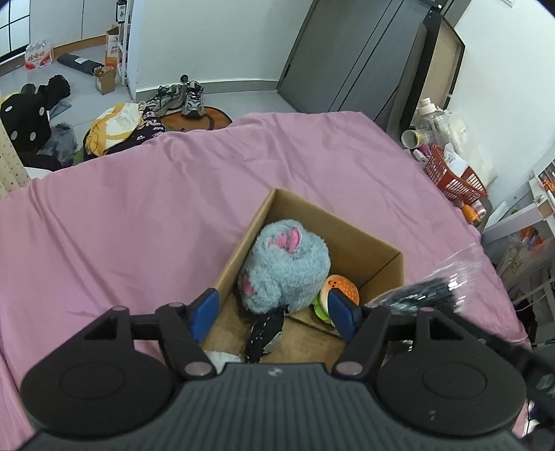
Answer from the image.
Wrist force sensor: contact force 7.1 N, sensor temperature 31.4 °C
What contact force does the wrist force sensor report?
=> 7.1 N.
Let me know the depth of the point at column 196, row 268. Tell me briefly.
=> About 27.4 cm from the camera.
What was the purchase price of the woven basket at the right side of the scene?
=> The purchase price of the basket cannot be determined from the photo.
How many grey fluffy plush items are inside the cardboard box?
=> One grey plush item.
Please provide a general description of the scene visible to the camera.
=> The view shows a room in which a broad surface is draped with pink fabric, and an open container holding several soft-looking items rests upon it. Dark gripper parts with blue pads occupy the lower portion of the image. Assorted belongings, including footwear and a basket, are visible in the background.
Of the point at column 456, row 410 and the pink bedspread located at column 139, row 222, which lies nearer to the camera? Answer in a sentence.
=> The nearer one is the point at column 456, row 410.
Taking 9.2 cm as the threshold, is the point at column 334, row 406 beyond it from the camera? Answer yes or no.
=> no
